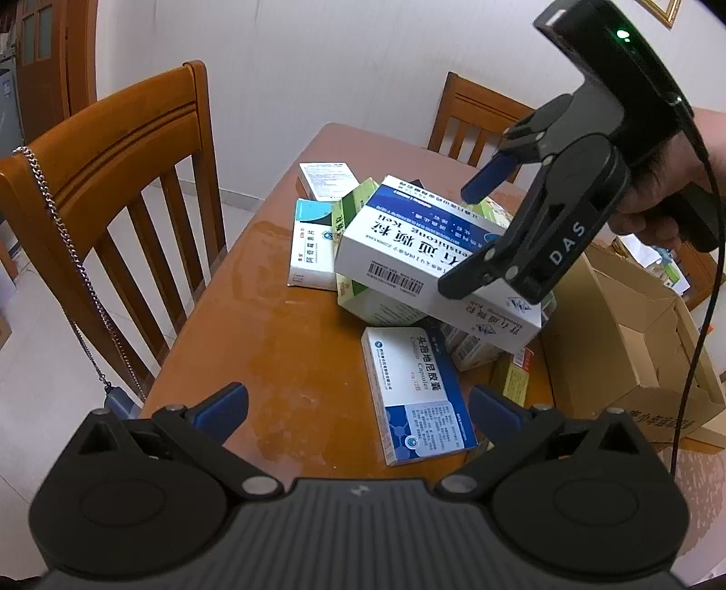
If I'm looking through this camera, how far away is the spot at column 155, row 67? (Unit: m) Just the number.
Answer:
1.045
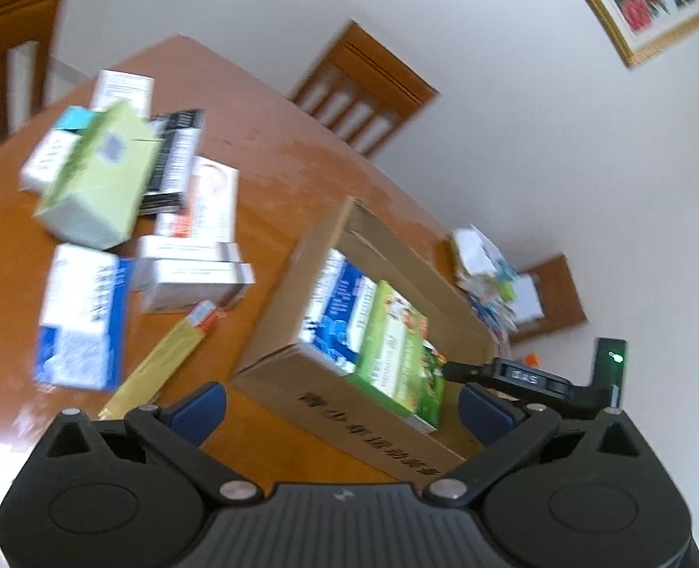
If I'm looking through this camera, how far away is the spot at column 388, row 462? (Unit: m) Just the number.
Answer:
0.349
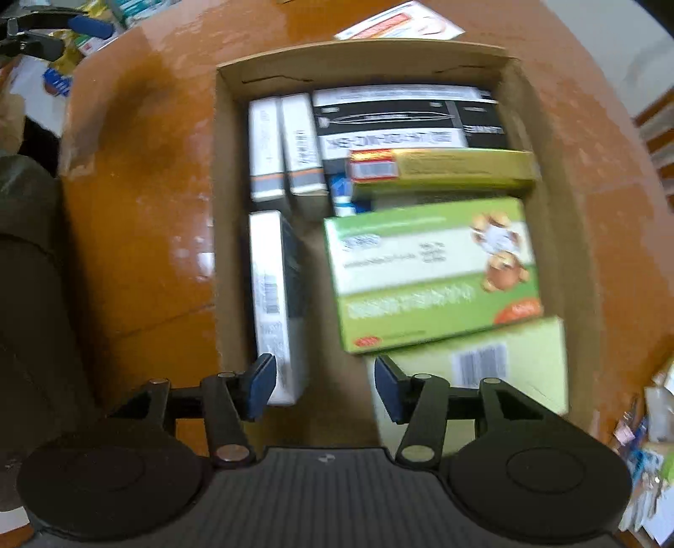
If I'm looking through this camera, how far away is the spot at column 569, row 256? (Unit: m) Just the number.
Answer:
0.167
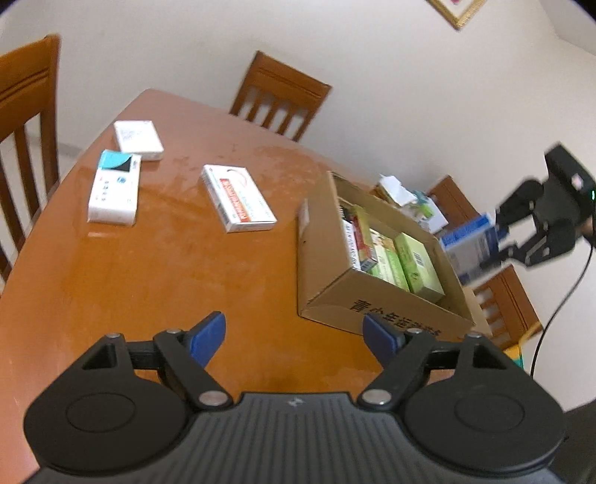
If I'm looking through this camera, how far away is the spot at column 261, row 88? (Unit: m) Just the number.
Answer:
1.046
